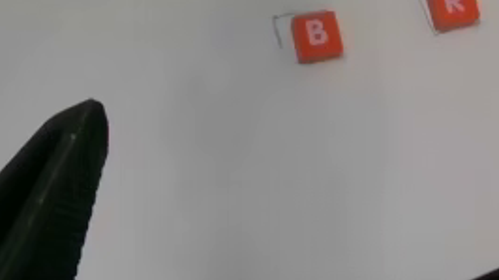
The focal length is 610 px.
- estimated width of the block at [314, 25]: 3 cm
